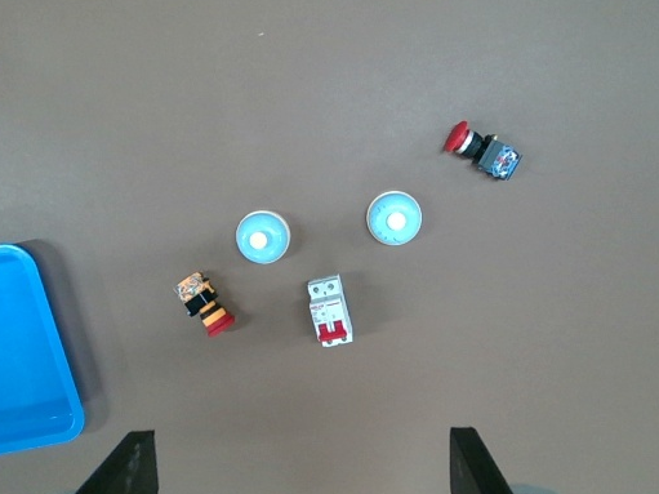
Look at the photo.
(1) What's the as-the-crow-flies distance from the point at (26, 182) to the point at (392, 197)?
Options: 44.6 cm | 94.2 cm | 21.1 cm
Solution: 44.6 cm
(2) how far between the point at (546, 81) and the point at (372, 339)
Options: 36.3 cm | 73.3 cm
Solution: 36.3 cm
(3) Could you work out the distance between the point at (364, 253) and the point at (187, 132)?
Options: 14.8 cm | 25.4 cm | 43.9 cm | 75.6 cm
Solution: 25.4 cm
(4) What's farther from the viewpoint: the point at (392, 197) or the point at (377, 476)?
Options: the point at (377, 476) | the point at (392, 197)
Solution: the point at (377, 476)
(5) Is the separation between the point at (546, 81) and the camera under 100 cm?
Options: Yes | No
Solution: Yes
